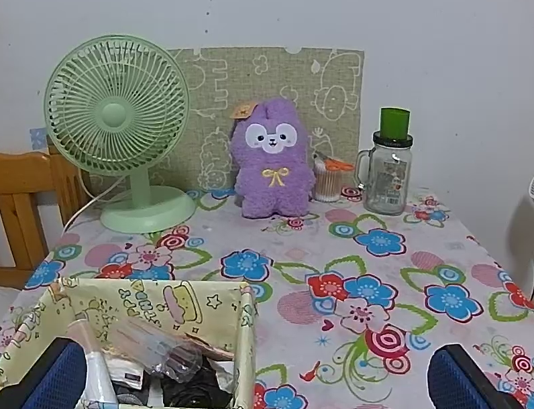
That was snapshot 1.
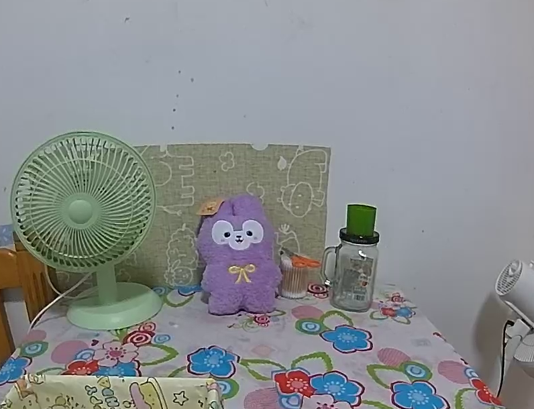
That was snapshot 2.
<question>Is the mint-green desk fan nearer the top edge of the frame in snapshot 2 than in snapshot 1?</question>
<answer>no</answer>
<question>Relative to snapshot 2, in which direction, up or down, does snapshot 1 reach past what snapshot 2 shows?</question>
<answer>down</answer>
